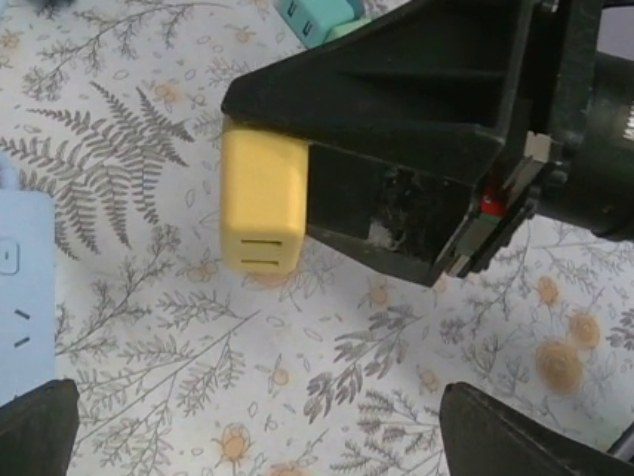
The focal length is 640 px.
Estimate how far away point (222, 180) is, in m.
0.193
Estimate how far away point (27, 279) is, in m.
0.311
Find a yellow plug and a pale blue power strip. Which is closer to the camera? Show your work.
Yellow plug: pixel (264, 156), depth ≈ 19.1 cm
Pale blue power strip: pixel (6, 267), depth ≈ 30.9 cm
Comparison: 19.1 < 30.9
Closer: yellow plug
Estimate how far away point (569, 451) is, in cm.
10.2
